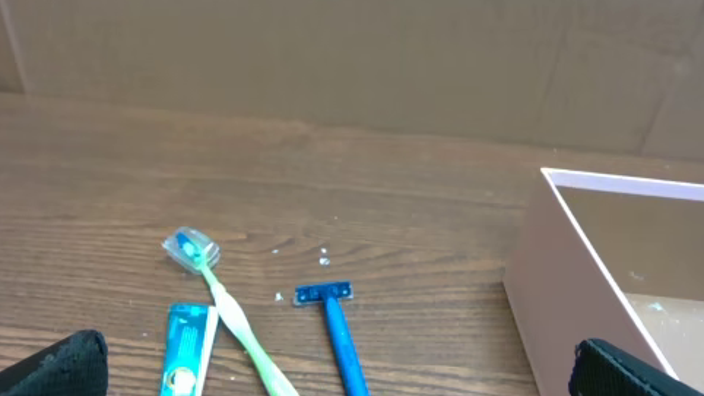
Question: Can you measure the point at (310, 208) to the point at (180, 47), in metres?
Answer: About 0.286 m.

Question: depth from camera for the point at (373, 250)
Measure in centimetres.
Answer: About 39.7 cm.

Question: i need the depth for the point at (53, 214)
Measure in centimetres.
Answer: About 39.8 cm.

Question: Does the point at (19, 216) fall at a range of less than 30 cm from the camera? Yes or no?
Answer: No.

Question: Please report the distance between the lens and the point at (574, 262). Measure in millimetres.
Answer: About 265 mm.

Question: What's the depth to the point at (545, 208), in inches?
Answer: About 12.2 in.

